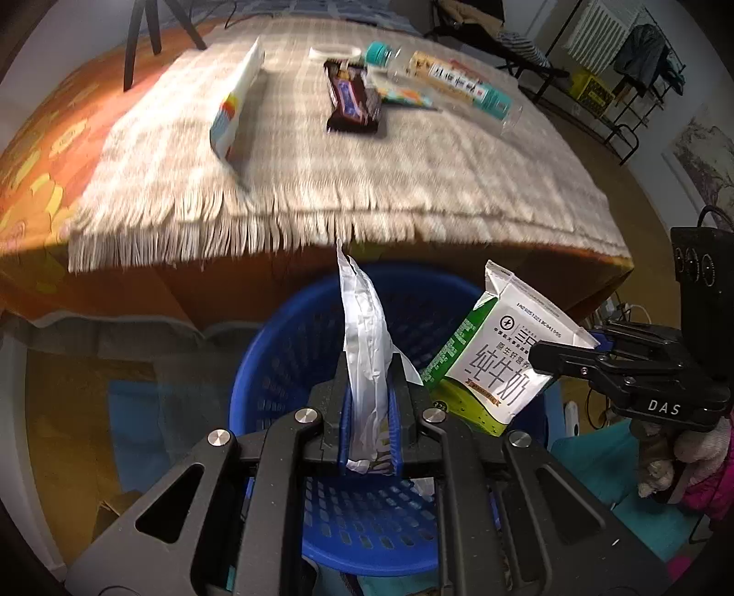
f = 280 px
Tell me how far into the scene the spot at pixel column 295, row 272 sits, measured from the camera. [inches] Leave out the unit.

7.5

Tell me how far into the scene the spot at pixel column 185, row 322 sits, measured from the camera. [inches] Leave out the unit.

10.3

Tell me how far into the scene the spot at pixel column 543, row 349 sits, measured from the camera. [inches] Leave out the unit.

5.8

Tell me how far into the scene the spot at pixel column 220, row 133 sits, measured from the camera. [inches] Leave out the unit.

5.3

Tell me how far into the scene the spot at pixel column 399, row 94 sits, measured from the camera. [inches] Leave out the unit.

9.4

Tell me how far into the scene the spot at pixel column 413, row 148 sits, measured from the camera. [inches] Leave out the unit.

8.4

